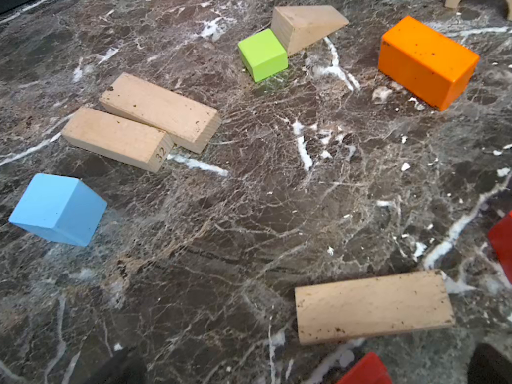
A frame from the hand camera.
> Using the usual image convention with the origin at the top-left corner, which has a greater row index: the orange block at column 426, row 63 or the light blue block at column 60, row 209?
the light blue block
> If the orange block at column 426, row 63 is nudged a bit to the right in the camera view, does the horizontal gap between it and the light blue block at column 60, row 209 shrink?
no
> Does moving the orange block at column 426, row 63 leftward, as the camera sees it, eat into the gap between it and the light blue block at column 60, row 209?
yes
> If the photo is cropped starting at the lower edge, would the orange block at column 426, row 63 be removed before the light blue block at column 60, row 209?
no
